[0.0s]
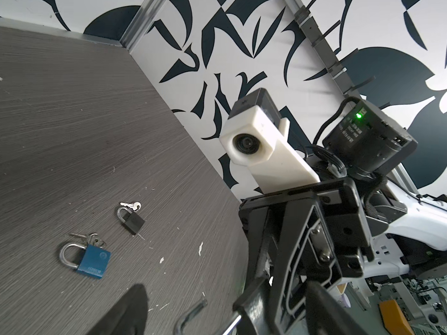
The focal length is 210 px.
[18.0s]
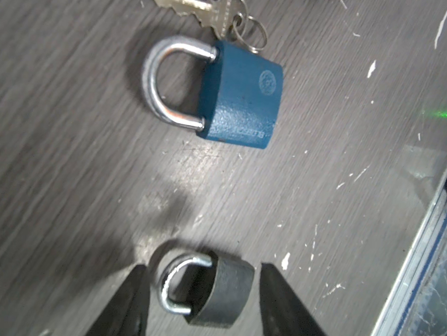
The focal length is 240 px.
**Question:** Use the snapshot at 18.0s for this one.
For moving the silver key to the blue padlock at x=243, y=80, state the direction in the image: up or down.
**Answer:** Down

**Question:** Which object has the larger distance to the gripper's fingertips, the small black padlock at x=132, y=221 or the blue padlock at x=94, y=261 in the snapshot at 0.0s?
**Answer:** The small black padlock

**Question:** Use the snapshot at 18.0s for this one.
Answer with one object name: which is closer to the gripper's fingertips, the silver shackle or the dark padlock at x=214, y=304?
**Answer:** The dark padlock

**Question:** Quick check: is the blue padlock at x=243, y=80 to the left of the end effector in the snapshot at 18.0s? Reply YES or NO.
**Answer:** NO

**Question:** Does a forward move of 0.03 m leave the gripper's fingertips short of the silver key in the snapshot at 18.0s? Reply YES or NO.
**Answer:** YES

